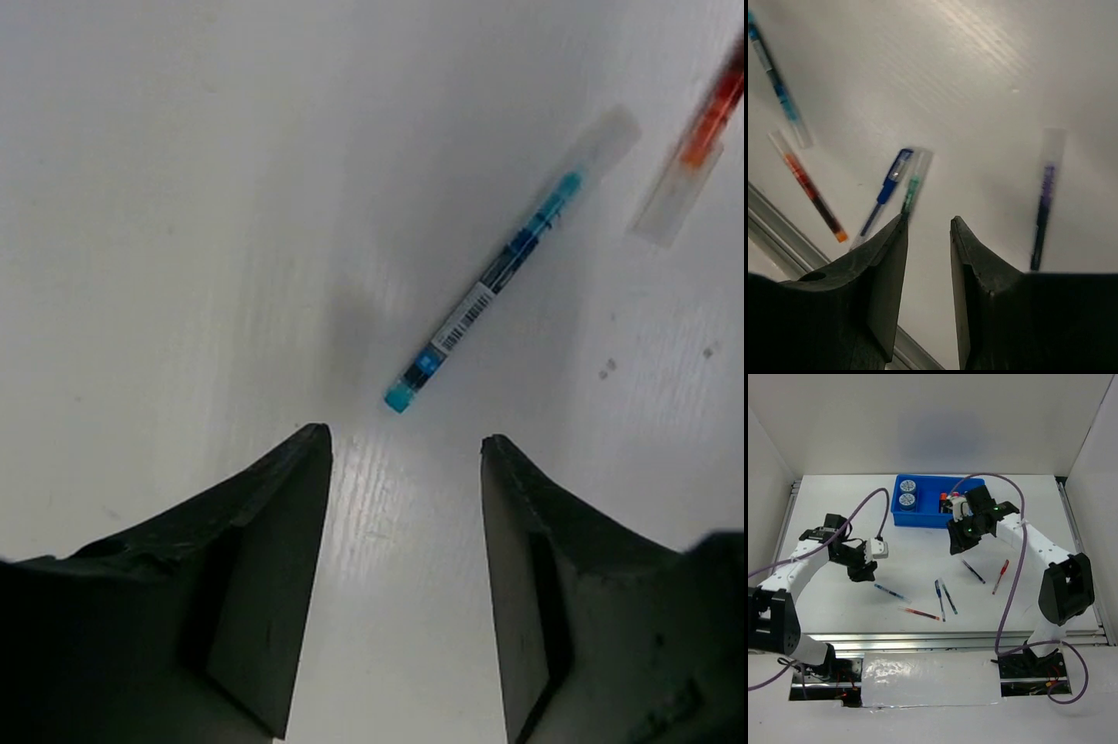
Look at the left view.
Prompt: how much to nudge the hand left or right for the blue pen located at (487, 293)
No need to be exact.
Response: It comes to 1 inch right.

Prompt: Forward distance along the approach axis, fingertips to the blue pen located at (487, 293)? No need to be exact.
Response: 4 inches ahead.

